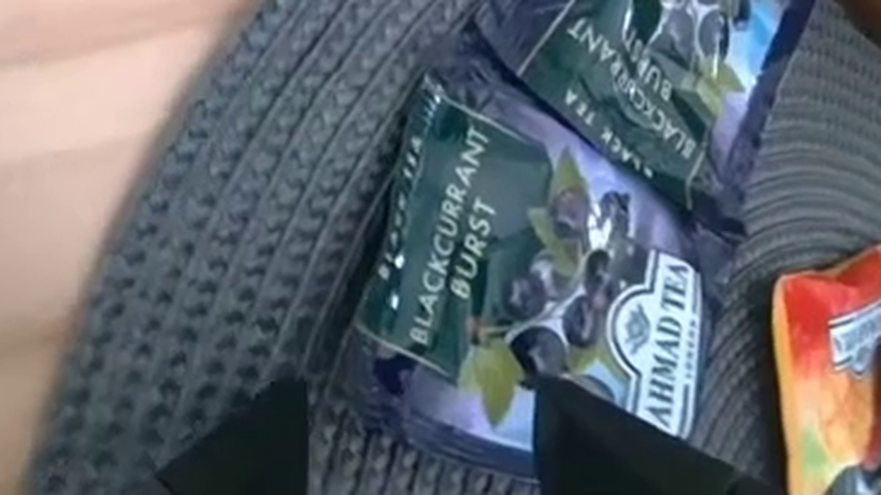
Prompt: The blackcurrant sachet at x=527, y=276 is on the left or the right of the end effector?
A) right
B) left
Response: A) right

Prompt: The blackcurrant sachet at x=527, y=276 — how far ahead of the fingertips along the approach axis? Round it.
Response: 2 cm

